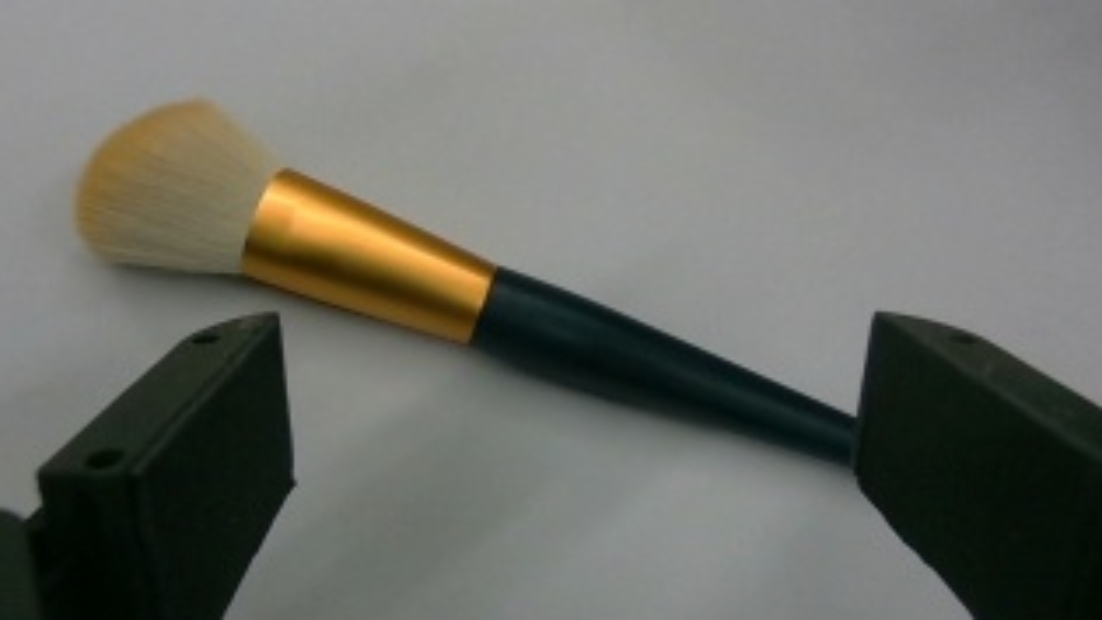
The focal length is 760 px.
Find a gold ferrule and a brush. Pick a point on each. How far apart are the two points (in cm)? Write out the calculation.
Gold ferrule: at (330, 250), depth ≈ 14.8 cm
Brush: at (190, 204), depth ≈ 14.3 cm
Offset in the image plane ≈ 2.7 cm
Depth offset = 14.8 - 14.3 = 0.5 cm
Straight-line distance = √(offset in the image plane² + depth offset²) = √(2.7² + 0.5²) = 2.7 cm
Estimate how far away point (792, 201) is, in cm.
19.3
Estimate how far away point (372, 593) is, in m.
0.136
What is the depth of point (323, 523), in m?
0.140
